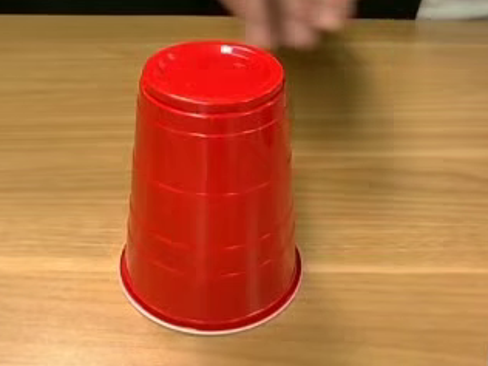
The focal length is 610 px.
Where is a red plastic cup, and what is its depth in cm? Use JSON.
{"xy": [212, 258], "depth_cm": 26.7}
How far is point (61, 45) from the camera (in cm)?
55.3
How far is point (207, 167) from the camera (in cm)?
24.8
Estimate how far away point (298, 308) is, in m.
0.30
